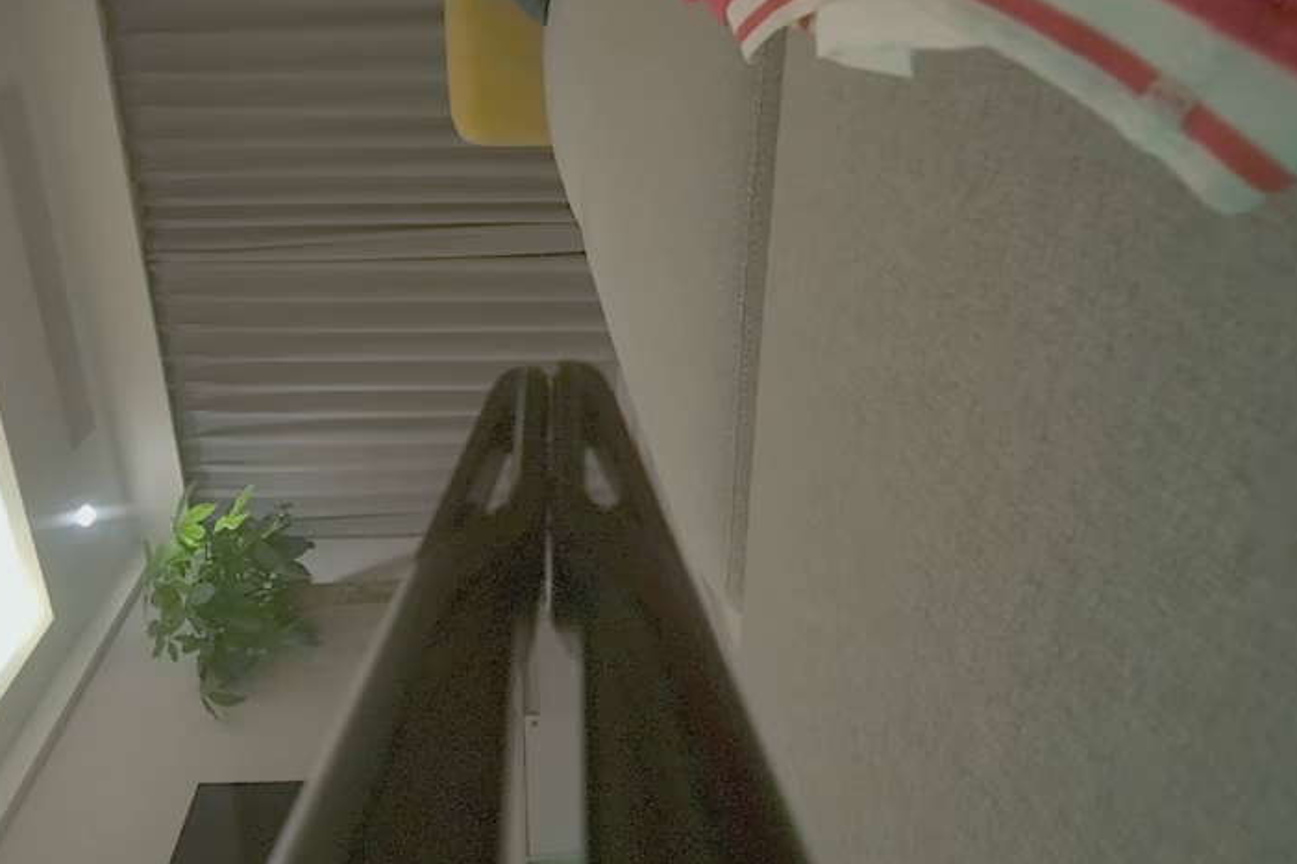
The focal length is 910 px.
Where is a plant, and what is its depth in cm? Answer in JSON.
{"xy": [222, 574], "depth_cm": 345.3}
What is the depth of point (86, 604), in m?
3.912
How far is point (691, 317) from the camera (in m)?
0.705
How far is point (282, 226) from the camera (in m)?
3.856
